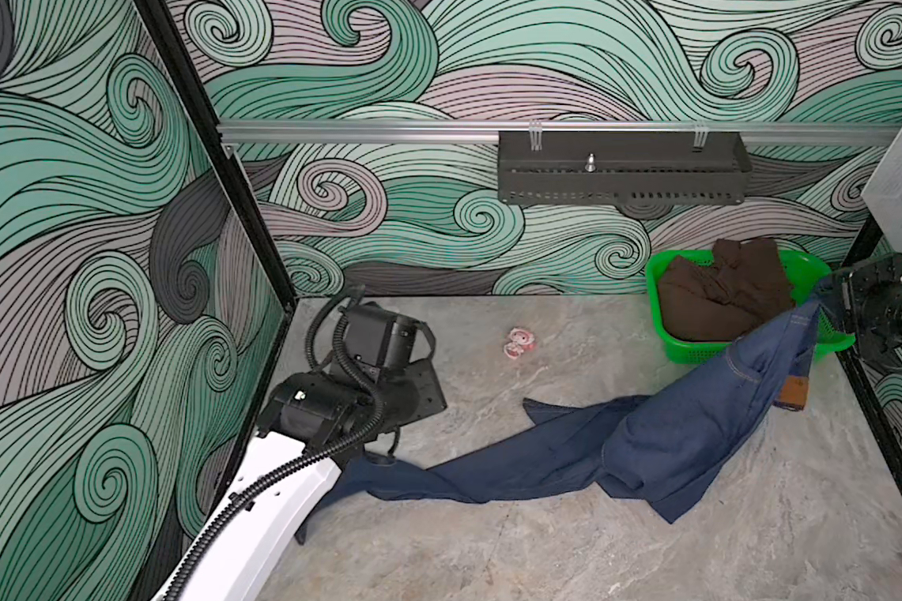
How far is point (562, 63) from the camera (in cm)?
91.0
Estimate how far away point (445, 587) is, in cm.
85.2
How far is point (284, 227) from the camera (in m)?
1.17
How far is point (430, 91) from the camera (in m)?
0.95
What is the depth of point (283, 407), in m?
0.48
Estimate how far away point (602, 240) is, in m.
1.20
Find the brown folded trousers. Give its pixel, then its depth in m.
(688, 282), 1.159 m
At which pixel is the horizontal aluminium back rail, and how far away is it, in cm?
(733, 129), 97.9 cm
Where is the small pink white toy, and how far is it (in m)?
(518, 339), 1.133 m
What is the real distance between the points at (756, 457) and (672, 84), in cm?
64.7
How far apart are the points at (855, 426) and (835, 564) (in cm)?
28.2
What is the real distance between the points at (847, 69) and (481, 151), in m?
0.62
